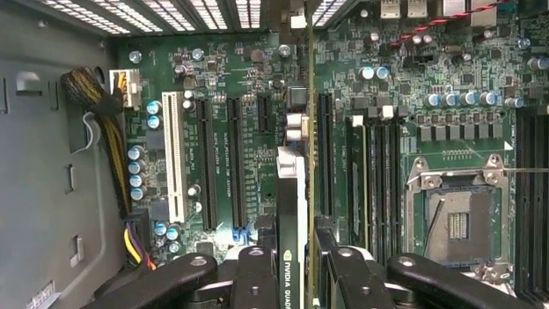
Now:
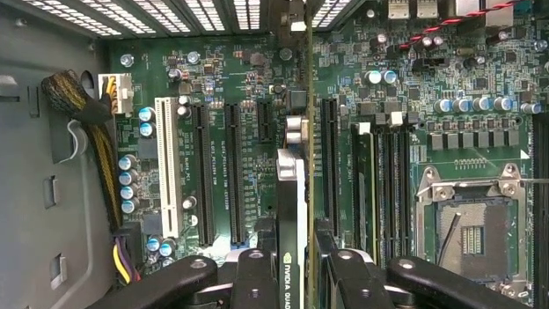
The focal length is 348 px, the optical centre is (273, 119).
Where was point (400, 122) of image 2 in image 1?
[391, 116]
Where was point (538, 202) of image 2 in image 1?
[520, 191]
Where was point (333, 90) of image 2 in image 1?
[328, 85]
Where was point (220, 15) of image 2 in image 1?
[223, 16]
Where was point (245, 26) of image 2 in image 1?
[246, 25]
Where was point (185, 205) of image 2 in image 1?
[190, 192]
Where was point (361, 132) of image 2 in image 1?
[354, 124]
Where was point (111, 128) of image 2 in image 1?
[120, 120]
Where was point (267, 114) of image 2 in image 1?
[267, 108]
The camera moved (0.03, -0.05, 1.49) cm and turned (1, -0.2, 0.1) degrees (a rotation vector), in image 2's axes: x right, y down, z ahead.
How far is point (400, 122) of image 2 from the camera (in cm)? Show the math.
Same point in image 1: (391, 116)
Lens distortion: small
With the camera's turn undone = (391, 116) rotated by (-1, 0.2, -0.1) degrees = (392, 122)
Parallax in x = 392 - 400 = -8 px, too small to triangulate
Depth by eye: about 21.0 cm
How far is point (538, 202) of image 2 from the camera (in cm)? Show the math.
Same point in image 1: (520, 191)
Lens distortion: small
With the camera's turn undone = (520, 191) rotated by (-1, 0.2, -0.1) degrees = (523, 197)
Parallax in x = 523 - 538 = -15 px
Pixels from centre = 523 - 273 = 250 px
Depth = (focal length * move right - pixels from centre * move ahead) / parallax = (348 * 0.03 - 250 * 1.49) / (-15) = (10.44 - 372.5) / (-15) = -362.06 / (-15) = 24.1 cm
